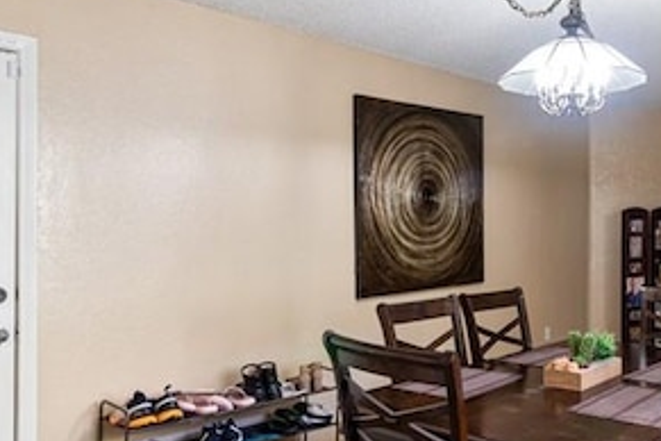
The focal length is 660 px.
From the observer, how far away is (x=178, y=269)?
10.7 ft

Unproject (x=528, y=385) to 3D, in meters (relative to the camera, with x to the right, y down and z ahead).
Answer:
(0.73, 0.60, 2.32)

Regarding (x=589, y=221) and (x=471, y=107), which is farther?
(x=589, y=221)

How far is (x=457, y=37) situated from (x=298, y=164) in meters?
1.15

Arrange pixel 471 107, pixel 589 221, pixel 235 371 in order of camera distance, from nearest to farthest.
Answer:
pixel 235 371 → pixel 471 107 → pixel 589 221

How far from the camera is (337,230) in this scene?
388 centimetres

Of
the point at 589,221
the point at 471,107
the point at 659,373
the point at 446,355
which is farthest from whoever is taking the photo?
the point at 589,221

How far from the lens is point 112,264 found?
10.0 feet

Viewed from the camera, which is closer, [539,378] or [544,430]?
[544,430]

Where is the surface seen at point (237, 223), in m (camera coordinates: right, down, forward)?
(-0.44, 0.02, 3.46)

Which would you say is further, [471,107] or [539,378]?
[471,107]

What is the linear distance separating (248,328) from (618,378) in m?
1.87

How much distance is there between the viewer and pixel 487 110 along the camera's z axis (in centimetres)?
485

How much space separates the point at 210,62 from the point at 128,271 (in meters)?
1.07

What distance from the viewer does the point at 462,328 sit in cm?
286

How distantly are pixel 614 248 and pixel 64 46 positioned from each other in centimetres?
461

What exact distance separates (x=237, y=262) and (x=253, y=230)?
186 mm

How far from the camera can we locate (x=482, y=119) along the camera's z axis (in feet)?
15.8

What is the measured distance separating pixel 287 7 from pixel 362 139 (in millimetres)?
960

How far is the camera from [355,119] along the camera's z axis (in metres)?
3.96

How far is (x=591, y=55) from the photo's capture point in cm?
217

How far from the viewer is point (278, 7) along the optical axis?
3318 mm

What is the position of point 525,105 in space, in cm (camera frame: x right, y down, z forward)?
(159, -92, 515)
